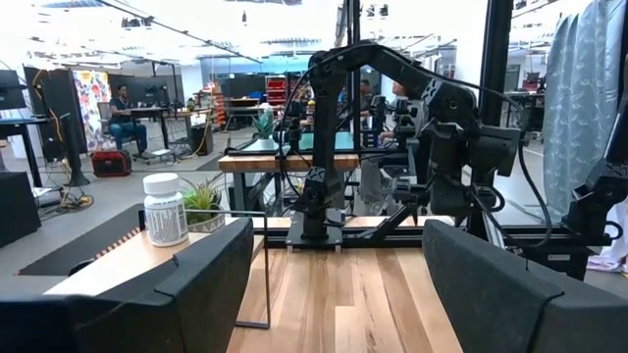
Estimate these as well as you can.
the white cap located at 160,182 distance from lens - 41.5 centimetres
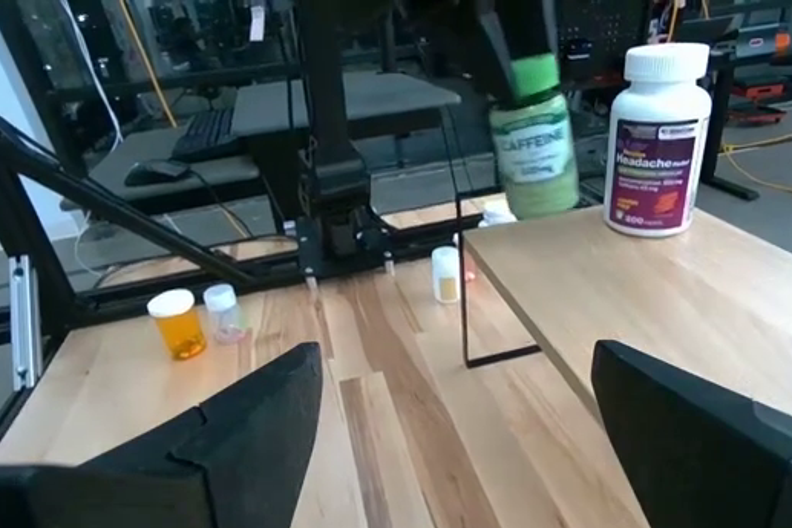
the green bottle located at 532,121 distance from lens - 33.8 centimetres
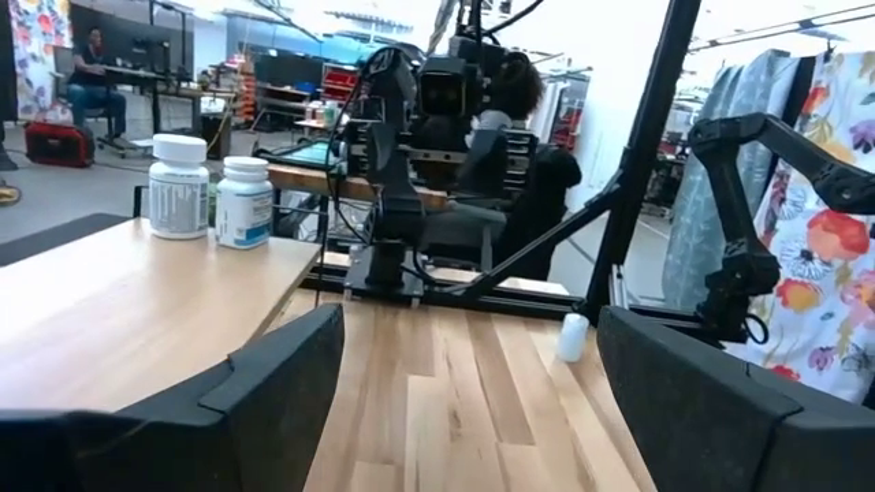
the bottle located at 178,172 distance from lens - 37.4 centimetres
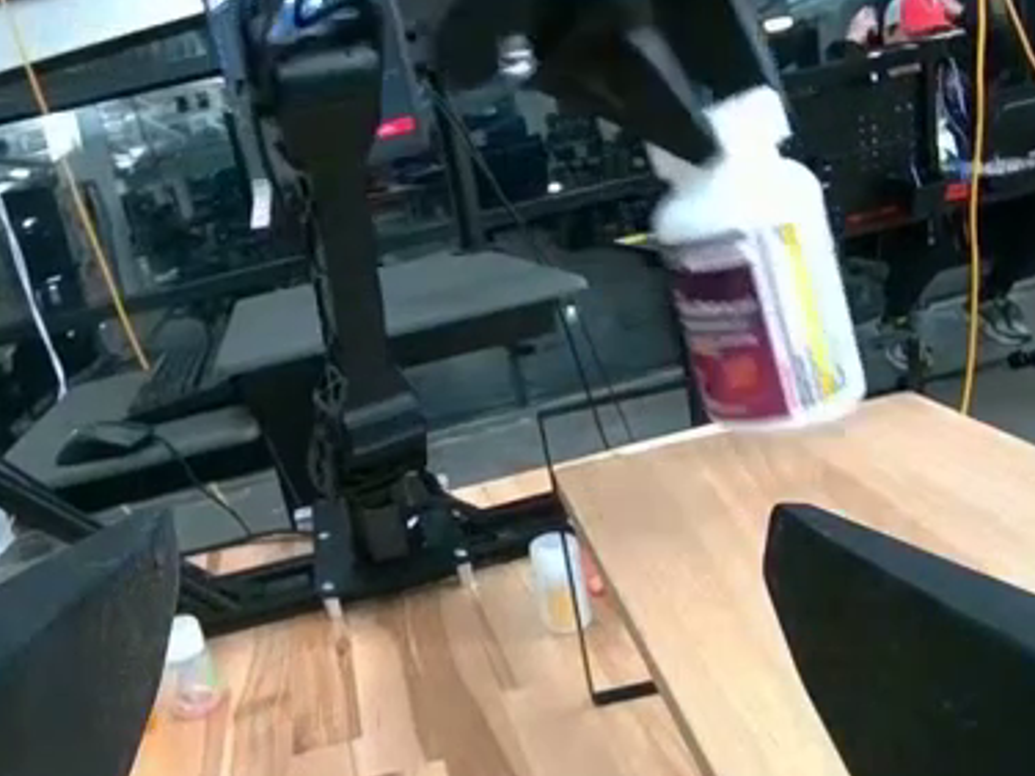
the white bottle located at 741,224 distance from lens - 35.4 centimetres
